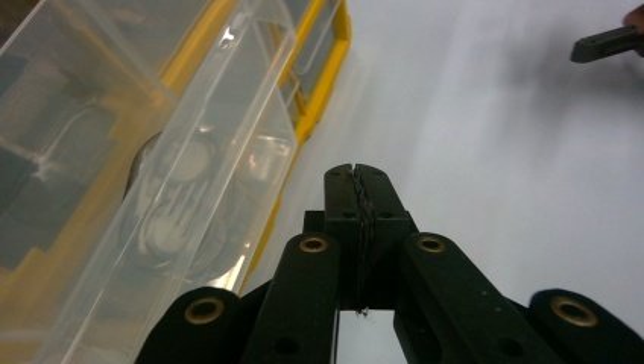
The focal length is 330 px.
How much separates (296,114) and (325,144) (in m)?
0.052

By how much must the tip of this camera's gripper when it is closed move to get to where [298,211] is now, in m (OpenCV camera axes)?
(-0.036, 0.025, 0.258)

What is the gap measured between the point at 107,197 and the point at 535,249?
0.361 metres

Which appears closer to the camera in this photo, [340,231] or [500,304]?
[500,304]

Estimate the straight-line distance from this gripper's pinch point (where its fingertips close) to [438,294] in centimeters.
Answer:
5.7

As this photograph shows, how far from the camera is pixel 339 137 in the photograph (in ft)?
1.318

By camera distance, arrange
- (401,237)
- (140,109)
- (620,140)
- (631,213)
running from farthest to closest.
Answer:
(620,140) > (631,213) > (140,109) > (401,237)

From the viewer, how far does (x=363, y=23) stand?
466 millimetres

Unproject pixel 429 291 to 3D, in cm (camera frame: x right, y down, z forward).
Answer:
(2.0, 2.0, 6.1)

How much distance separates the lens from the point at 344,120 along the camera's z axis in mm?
410

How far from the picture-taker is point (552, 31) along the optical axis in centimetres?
41.8

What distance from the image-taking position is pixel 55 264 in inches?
6.04

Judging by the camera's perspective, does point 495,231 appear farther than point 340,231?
Yes

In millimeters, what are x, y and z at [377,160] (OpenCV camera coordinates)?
(64, -26, 384)

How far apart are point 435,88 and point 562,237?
0.705 feet

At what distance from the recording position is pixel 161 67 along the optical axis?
18.0 cm

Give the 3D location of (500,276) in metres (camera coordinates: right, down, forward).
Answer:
(0.174, 0.092, 0.319)

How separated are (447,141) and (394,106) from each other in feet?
0.254

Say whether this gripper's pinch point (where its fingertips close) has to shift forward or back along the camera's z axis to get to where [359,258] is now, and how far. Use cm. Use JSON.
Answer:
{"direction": "back", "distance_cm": 3.0}

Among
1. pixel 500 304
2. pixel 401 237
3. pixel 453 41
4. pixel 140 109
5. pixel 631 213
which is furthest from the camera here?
pixel 453 41

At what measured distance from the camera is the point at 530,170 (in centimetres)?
35.4

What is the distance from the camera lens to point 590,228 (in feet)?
1.062

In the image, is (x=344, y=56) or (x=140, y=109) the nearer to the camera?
(x=140, y=109)

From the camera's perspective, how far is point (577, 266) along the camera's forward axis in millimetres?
312

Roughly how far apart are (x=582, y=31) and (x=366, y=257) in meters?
0.501

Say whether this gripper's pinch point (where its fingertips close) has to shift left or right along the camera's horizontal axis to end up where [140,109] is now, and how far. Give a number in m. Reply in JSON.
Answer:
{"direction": "left", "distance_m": 0.105}

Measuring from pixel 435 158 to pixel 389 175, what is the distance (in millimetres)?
55
